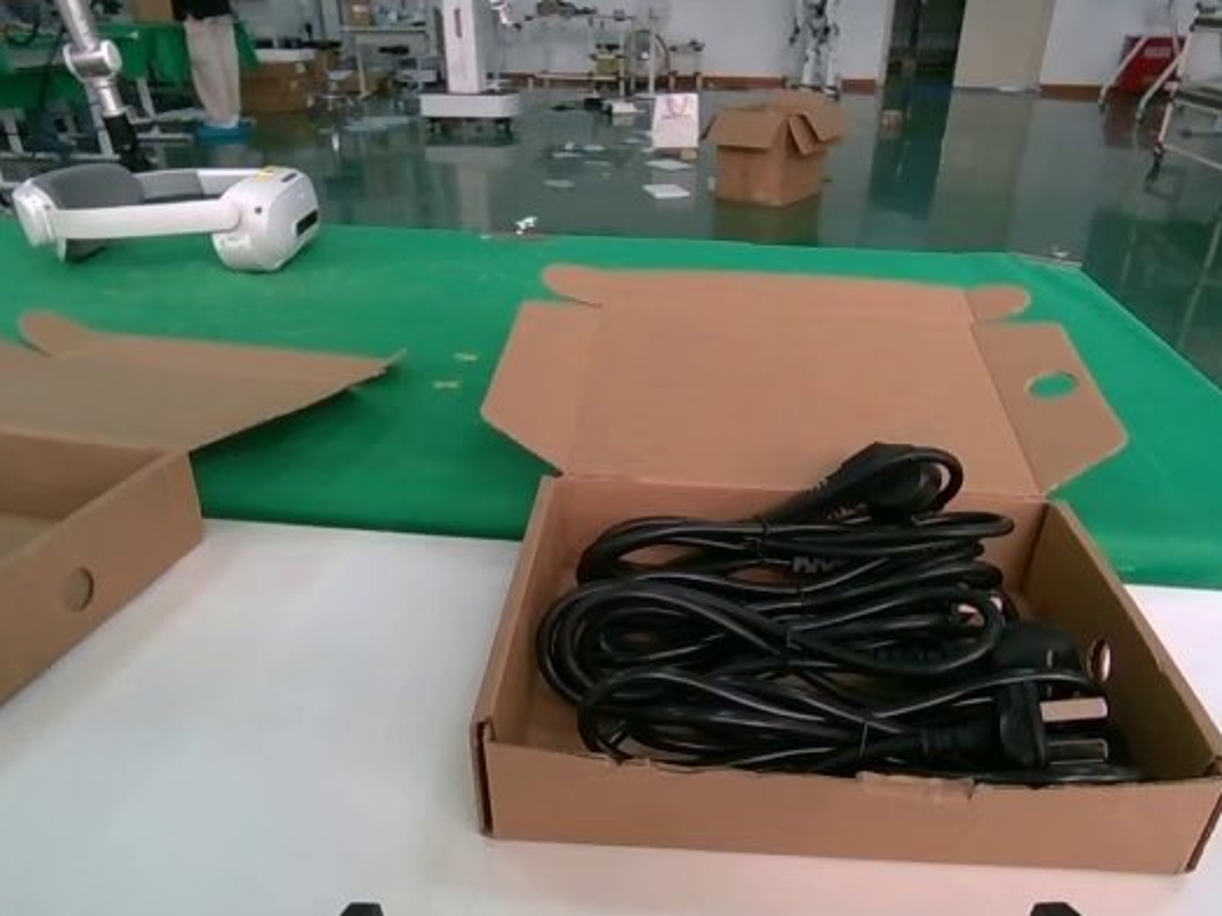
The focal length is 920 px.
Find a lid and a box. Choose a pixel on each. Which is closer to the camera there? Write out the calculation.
Lid: pixel (725, 379), depth ≈ 50.7 cm
Box: pixel (772, 146), depth ≈ 370.5 cm
Compare the depths: 50.7 < 370.5
Answer: lid
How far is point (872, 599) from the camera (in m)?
0.381
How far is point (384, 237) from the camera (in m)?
0.937
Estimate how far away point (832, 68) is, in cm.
595.1
